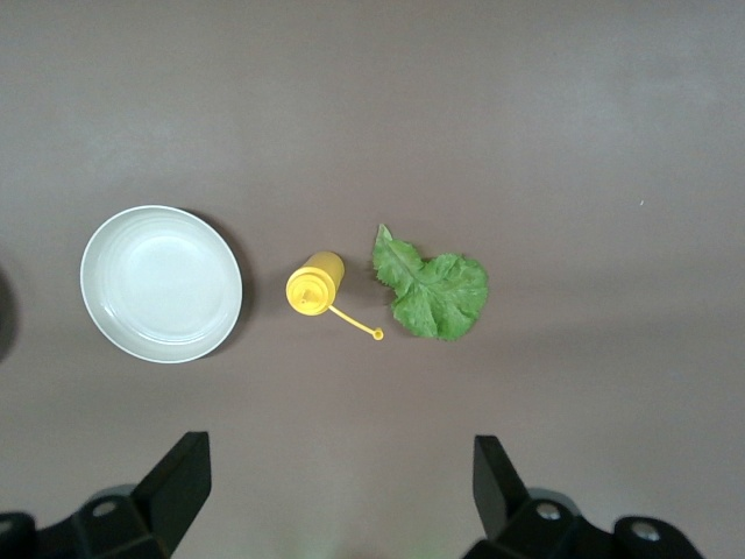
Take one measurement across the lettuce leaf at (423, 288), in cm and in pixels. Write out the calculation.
Actual size ≈ 14.2 cm
Edge pixels: (376, 270), (480, 311)
Size in pixels = sqrt((480 - 376)^2 + (311 - 270)^2) = 112 px
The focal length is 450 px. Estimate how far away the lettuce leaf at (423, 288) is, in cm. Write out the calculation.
Depth = focal length * actual size / size in pixels = 450 * 14.2 / 112 = 57.1 cm
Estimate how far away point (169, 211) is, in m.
0.54
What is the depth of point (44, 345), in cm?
59.0
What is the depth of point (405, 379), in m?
0.60
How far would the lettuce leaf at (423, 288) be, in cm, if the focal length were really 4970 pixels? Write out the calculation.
Depth = focal length * actual size / size in pixels = 4970 * 14.2 / 112 = 630.1 cm
